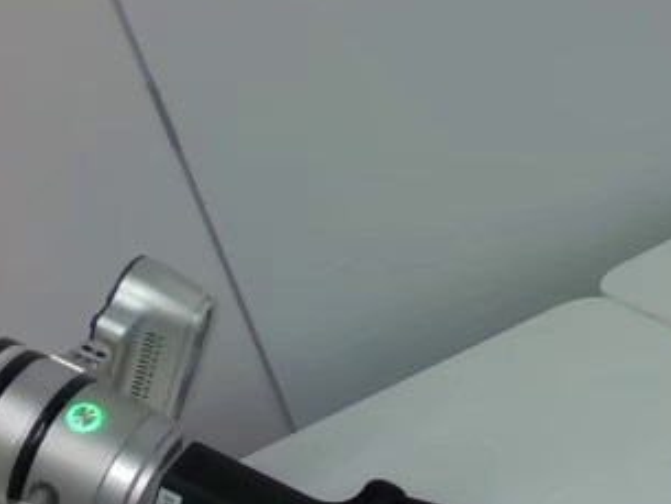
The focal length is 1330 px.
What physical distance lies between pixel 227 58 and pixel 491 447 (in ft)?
0.969

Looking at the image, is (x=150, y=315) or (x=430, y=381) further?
(x=430, y=381)

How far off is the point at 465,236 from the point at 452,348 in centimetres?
8.1

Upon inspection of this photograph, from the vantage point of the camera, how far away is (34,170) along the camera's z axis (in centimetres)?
82.5

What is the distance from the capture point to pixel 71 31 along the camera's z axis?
0.810m

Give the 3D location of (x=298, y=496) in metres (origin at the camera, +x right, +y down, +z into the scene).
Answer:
(-0.014, 0.091, 0.498)

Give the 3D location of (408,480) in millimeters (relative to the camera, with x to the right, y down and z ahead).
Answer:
(40, 126, 734)

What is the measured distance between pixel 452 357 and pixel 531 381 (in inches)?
3.52

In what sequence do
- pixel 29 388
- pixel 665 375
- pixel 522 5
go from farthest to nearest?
pixel 522 5 > pixel 665 375 > pixel 29 388

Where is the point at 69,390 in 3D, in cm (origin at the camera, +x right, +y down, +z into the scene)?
(-9.8, 5.1, 50.7)

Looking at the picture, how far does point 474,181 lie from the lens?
90.9 centimetres

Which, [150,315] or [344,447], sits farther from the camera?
[344,447]

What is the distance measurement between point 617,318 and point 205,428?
0.923 ft

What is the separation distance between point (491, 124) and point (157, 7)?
0.772 feet

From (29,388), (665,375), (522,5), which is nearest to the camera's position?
(29,388)

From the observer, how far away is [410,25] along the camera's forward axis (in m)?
0.868

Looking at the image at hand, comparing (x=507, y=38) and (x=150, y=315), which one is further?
(x=507, y=38)

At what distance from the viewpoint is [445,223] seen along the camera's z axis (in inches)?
35.83

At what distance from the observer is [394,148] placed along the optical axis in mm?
886

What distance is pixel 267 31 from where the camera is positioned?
0.843 metres

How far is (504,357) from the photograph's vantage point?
835 mm

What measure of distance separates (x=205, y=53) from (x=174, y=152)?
6.5 centimetres

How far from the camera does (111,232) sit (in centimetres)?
84.8
